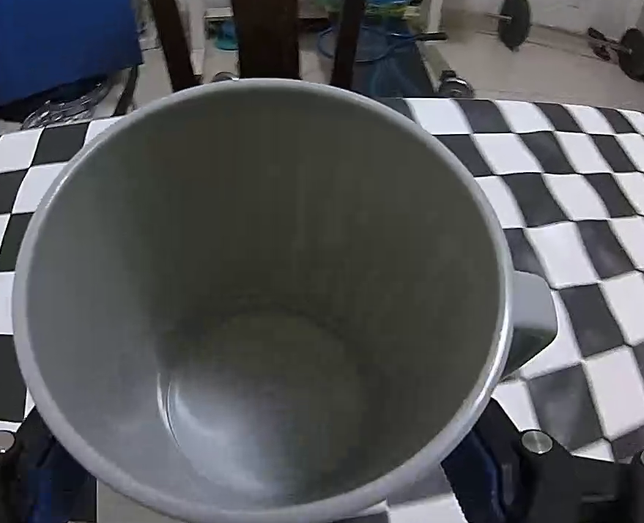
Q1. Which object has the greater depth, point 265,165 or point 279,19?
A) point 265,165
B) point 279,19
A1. B

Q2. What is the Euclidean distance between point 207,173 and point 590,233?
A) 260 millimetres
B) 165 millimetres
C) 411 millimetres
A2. A

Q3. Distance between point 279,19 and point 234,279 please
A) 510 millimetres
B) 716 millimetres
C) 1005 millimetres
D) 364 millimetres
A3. B

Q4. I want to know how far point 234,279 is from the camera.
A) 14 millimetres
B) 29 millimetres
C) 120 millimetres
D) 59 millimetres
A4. C

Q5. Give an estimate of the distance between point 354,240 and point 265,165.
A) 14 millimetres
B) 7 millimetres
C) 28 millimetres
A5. C

